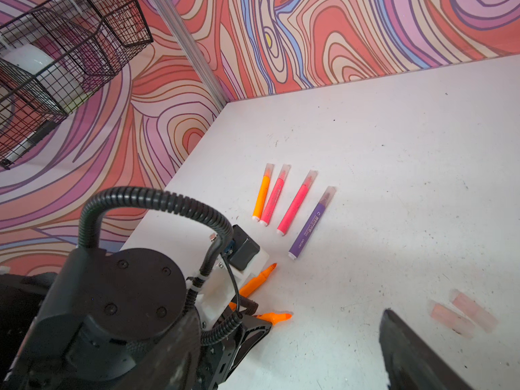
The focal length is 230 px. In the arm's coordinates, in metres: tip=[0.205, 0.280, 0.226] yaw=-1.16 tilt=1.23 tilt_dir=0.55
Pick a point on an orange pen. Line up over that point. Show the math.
Orange pen: pixel (268, 165)
Where the gripper would land: (361, 379)
Offset right in the image ≈ -0.129 m
Offset up in the image ≈ 0.356 m
Image right, in the arm's axes = (cos(yaw), sin(yaw)) = (cos(-1.16), sin(-1.16)) = (0.399, -0.917)
Image up, in the arm's axes = (-sin(yaw), cos(yaw)) = (0.917, 0.399)
Move = offset right * image right + offset up * image up = -0.129 * (0.399, -0.917) + 0.356 * (0.917, 0.399) = (0.275, 0.260) m
New position = tip + move = (0.205, 0.280) + (0.275, 0.260) = (0.480, 0.540) m
Distance to move = sqrt(0.275^2 + 0.260^2) = 0.378 m
Lined up before the move (within 0.02 m)? 0.378 >= 0.02, so no
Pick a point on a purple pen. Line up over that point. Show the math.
Purple pen: pixel (302, 238)
Where the gripper would land: (361, 379)
Offset right in the image ≈ -0.058 m
Offset up in the image ≈ 0.172 m
Image right, in the arm's axes = (cos(yaw), sin(yaw)) = (cos(-1.16), sin(-1.16)) = (0.399, -0.917)
Image up, in the arm's axes = (-sin(yaw), cos(yaw)) = (0.917, 0.399)
Move = offset right * image right + offset up * image up = -0.058 * (0.399, -0.917) + 0.172 * (0.917, 0.399) = (0.135, 0.122) m
New position = tip + move = (0.205, 0.280) + (0.135, 0.122) = (0.340, 0.402) m
Distance to move = sqrt(0.135^2 + 0.122^2) = 0.182 m
Lined up before the move (within 0.02 m)? 0.182 >= 0.02, so no
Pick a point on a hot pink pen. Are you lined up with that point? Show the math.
Hot pink pen: pixel (300, 196)
Where the gripper would land: (361, 379)
Offset right in the image ≈ -0.059 m
Offset up in the image ≈ 0.253 m
Image right, in the arm's axes = (cos(yaw), sin(yaw)) = (cos(-1.16), sin(-1.16)) = (0.399, -0.917)
Image up, in the arm's axes = (-sin(yaw), cos(yaw)) = (0.917, 0.399)
Move = offset right * image right + offset up * image up = -0.059 * (0.399, -0.917) + 0.253 * (0.917, 0.399) = (0.208, 0.155) m
New position = tip + move = (0.205, 0.280) + (0.208, 0.155) = (0.413, 0.435) m
Distance to move = sqrt(0.208^2 + 0.155^2) = 0.259 m
Lined up (within 0.02 m)? 0.259 >= 0.02, so no
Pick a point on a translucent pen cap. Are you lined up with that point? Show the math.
Translucent pen cap: pixel (331, 189)
Where the gripper would land: (361, 379)
Offset right in the image ≈ -0.001 m
Offset up in the image ≈ 0.256 m
Image right, in the arm's axes = (cos(yaw), sin(yaw)) = (cos(-1.16), sin(-1.16)) = (0.399, -0.917)
Image up, in the arm's axes = (-sin(yaw), cos(yaw)) = (0.917, 0.399)
Move = offset right * image right + offset up * image up = -0.001 * (0.399, -0.917) + 0.256 * (0.917, 0.399) = (0.234, 0.103) m
New position = tip + move = (0.205, 0.280) + (0.234, 0.103) = (0.439, 0.383) m
Distance to move = sqrt(0.234^2 + 0.103^2) = 0.256 m
Lined up (within 0.02 m)? 0.256 >= 0.02, so no
